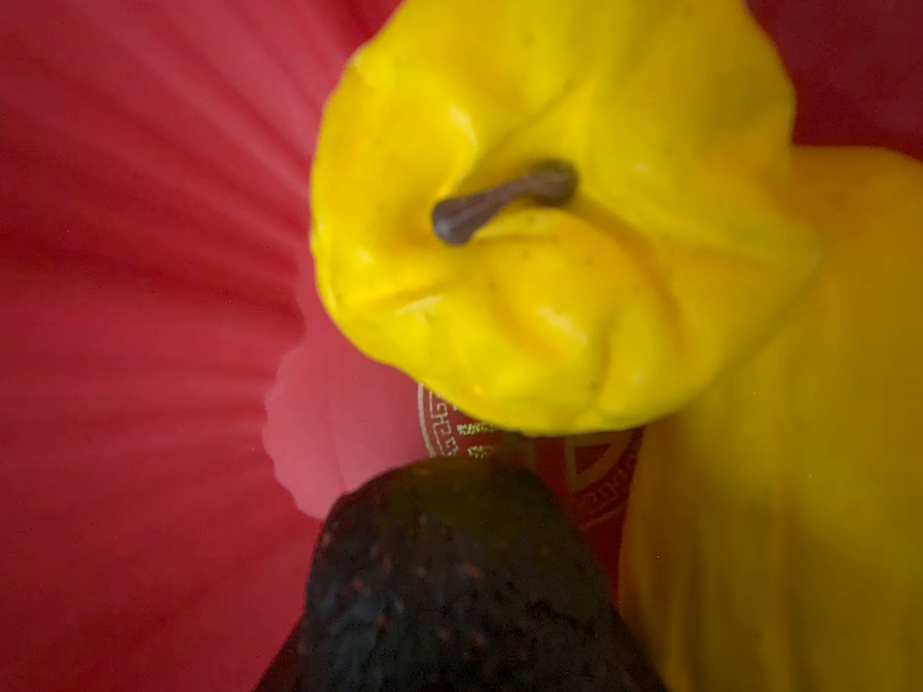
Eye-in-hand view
Please estimate how far the bowl @ (55, 226) lies ahead of the gripper tips along its pointing axis. Give it in centimetres. Digits only.
=> 3.5
To get the tool pointing straight at the bowl @ (55, 226), which way do I go and by how much? Give it in centimetres.
=> left: 7.6, up: 6.1
By how much, and which way, is the dark fruit @ (455, 618) off to the side of the gripper? Give it in centimetres.
=> right: 0.1
